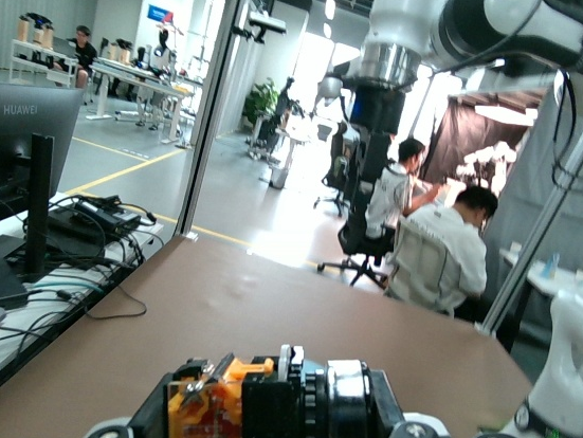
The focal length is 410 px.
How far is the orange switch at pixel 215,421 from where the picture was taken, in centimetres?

12.6 cm.

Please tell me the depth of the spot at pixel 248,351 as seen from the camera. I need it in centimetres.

93.2 cm.

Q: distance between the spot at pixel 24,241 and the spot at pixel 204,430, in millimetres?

1105 mm.

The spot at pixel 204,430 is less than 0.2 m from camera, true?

Yes.

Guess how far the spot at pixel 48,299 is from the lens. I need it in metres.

0.890 m.

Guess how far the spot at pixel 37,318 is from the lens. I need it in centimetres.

82.3 cm.

